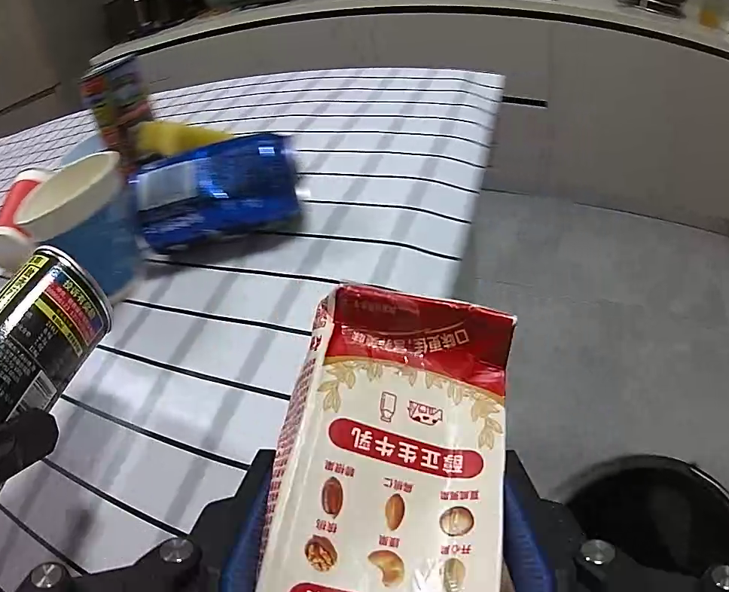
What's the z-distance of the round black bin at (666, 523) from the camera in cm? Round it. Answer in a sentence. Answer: The round black bin at (666, 523) lies at roughly 37 centimeters from the camera.
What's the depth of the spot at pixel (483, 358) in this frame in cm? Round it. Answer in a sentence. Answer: The spot at pixel (483, 358) sits 12 centimeters from the camera.
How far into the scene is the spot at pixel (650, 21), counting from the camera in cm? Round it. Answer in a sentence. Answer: The spot at pixel (650, 21) lies at roughly 112 centimeters from the camera.
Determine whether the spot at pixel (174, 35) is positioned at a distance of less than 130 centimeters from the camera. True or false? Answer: false
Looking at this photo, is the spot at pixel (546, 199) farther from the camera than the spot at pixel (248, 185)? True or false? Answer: true
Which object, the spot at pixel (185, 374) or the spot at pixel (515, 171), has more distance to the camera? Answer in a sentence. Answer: Between the spot at pixel (185, 374) and the spot at pixel (515, 171), the one lying at greater depth is the spot at pixel (515, 171).
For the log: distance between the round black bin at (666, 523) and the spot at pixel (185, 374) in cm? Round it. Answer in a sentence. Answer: The vector from the round black bin at (666, 523) to the spot at pixel (185, 374) has a length of 48 centimeters.
